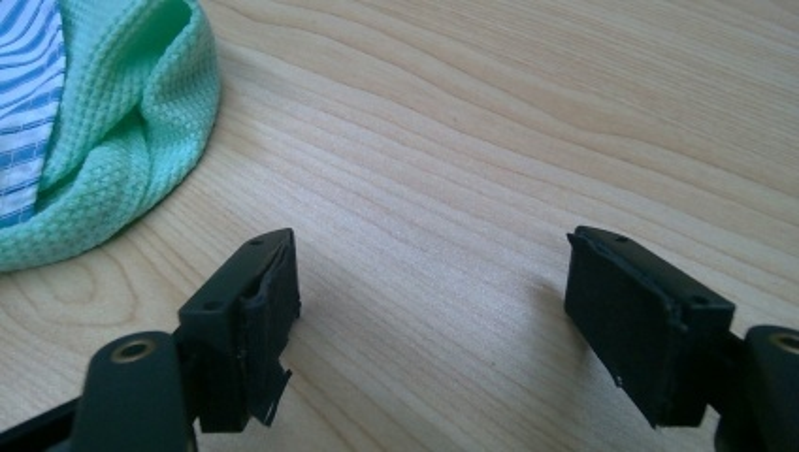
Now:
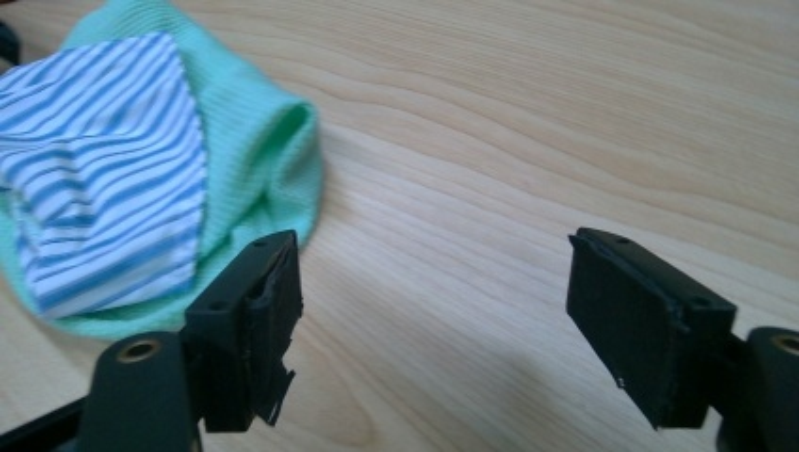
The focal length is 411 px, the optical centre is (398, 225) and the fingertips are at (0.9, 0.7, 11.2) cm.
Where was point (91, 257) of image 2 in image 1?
out of view
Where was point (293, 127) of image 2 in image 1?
[173, 29]
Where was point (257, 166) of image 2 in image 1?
[123, 73]
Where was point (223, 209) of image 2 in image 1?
[77, 124]
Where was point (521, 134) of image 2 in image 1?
[454, 68]
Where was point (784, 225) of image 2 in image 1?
[724, 174]
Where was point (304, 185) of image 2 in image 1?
[191, 106]
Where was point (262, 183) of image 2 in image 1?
[131, 95]
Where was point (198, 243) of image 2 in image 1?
[43, 165]
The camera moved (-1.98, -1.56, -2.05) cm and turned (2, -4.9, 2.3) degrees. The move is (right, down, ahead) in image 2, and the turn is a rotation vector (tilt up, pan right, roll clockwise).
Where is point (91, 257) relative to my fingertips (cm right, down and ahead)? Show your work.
Match in image 1: out of view, so can't triangulate
Estimated depth ≈ 13.5 cm
Right of the camera = (x - centre x) × depth / focal length = (91 - 398) × 13.5 / 411 = -10.1 cm
Down from the camera = (y - centre y) × depth / focal length = (257 - 225) × 13.5 / 411 = 1.1 cm
Offset = (right, down, depth) - fingertips = (-10.1, 1.1, 13.5) - (0.9, 0.7, 11.2) = (-11.0, 0.4, 2.3) cm
If I closed now, would that point be between the fingertips? no
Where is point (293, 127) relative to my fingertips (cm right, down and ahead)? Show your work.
Match in image 1: (173, 29)
Lens distortion: small
Corrected for the turn = (173, 29) rotated by (-2, 4.9, -2.3) degrees = (213, 62)
Parallax in x = 213 - 293 = -80 px
Pixels from centre = 213 - 398 = -185 px
Depth = (focal length × move right - pixels from centre × move ahead) / parallax = (411 × (-1.98) - (-185) × (-2.05)) / (-80) = (-813.78 - 379.25) / (-80) = -1193.03 / (-80) = 14.9 cm
Right of the camera = (x - centre x) × depth / focal length = (293 - 398) × 14.9 / 411 = -3.8 cm
Down from the camera = (y - centre y) × depth / focal length = (127 - 225) × 14.9 / 411 = -3.6 cm
Offset = (right, down, depth) - fingertips = (-3.8, -3.6, 14.9) - (0.9, 0.7, 11.2) = (-4.7, -4.3, 3.7) cm
If I closed now, would that point be between the fingertips? no
